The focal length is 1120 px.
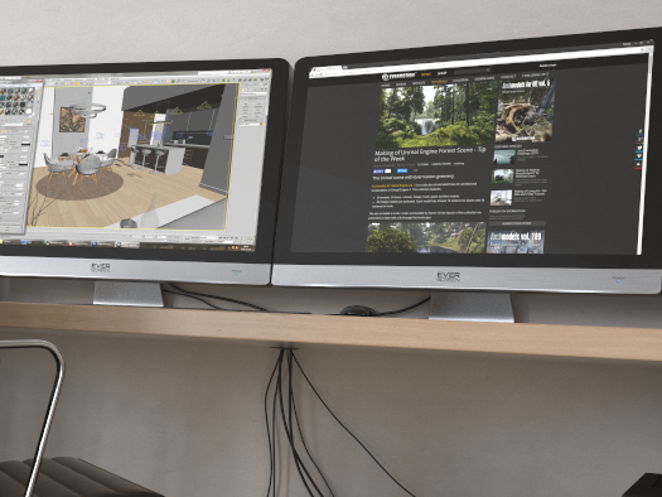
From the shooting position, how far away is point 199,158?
7.38 ft

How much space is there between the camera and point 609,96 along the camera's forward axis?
1.97 m

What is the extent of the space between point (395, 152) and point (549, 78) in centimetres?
30

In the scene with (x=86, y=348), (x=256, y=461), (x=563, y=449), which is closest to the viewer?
(x=563, y=449)

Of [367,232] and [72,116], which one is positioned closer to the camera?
[367,232]

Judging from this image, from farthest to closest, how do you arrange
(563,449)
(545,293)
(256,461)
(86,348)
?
(86,348) > (256,461) > (563,449) > (545,293)

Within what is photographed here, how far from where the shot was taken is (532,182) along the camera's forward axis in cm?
199

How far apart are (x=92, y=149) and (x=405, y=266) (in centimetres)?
72

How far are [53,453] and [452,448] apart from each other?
0.90 m

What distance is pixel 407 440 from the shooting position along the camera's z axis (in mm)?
2176

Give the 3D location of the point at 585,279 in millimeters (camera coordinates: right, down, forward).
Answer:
(427, 53, 1916)

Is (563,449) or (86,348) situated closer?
(563,449)

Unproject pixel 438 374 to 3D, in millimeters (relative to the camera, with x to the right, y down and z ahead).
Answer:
(206, 243, 2172)

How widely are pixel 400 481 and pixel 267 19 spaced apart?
996 millimetres

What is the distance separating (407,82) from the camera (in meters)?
2.13

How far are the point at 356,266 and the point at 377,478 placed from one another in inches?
16.9

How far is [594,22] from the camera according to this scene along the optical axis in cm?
216

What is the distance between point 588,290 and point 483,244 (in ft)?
0.66

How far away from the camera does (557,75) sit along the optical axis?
2019mm

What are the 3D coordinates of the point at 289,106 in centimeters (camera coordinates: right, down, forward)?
(-8, -28, 225)

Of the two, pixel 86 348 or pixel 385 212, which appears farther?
pixel 86 348

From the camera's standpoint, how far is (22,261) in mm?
2294

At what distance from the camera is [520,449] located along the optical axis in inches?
82.9
